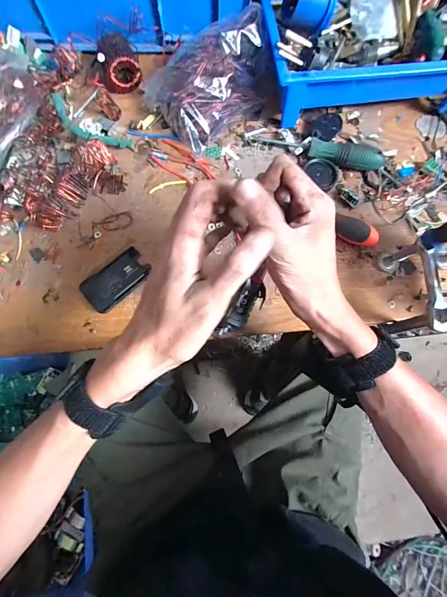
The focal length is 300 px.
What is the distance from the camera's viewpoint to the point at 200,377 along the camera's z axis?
3.397 feet

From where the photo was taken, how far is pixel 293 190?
0.218 m

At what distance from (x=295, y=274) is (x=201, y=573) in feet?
1.179

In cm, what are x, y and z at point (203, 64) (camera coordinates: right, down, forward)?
(-2.9, -33.3, 42.3)

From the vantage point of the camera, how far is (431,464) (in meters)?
0.249

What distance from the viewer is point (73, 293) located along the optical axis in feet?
1.330

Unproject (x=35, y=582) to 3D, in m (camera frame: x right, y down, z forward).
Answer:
(-0.460, 0.694, 0.726)

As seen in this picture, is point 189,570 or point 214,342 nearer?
point 189,570

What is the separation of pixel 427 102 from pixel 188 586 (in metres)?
0.764

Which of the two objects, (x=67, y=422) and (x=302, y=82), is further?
(x=302, y=82)

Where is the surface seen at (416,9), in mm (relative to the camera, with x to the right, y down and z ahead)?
(278, -416, 426)

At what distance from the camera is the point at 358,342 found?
244mm

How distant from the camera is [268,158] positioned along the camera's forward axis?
46.1cm

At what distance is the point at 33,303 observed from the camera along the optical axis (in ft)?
1.299

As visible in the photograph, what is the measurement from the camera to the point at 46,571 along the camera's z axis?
0.743 metres

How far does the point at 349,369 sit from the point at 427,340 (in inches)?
43.29

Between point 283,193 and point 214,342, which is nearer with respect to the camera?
point 283,193

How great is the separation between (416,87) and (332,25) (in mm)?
157

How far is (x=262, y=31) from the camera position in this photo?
43.4cm

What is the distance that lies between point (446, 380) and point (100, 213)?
4.121 feet

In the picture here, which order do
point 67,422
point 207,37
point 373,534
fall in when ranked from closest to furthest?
point 67,422 < point 207,37 < point 373,534

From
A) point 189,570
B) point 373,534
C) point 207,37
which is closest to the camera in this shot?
point 189,570

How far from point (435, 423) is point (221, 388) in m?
0.839
